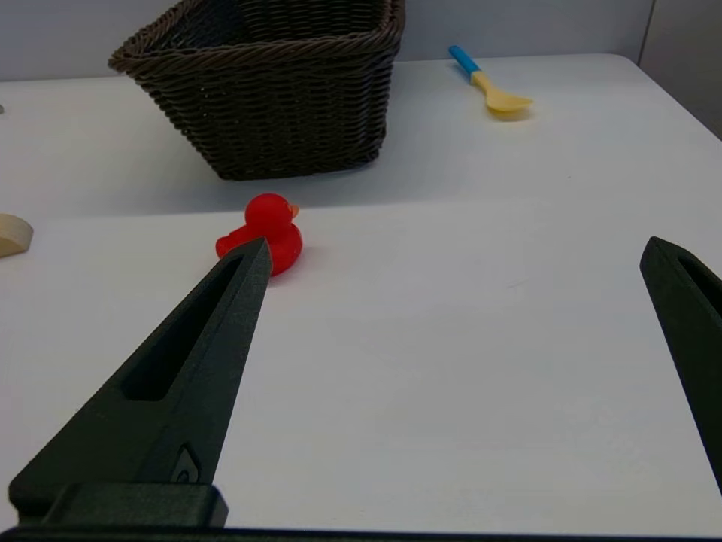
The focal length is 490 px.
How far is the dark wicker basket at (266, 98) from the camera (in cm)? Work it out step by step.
True size ~ 16.3 cm
Edges: (144, 90), (389, 90)
Apparent size = 389 - 144 = 245 px
Depth = focal length * true size / apparent size = 490 * 16.3 / 245 = 32.6 cm
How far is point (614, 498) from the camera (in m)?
0.179
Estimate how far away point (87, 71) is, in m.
0.587
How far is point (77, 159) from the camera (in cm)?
42.3
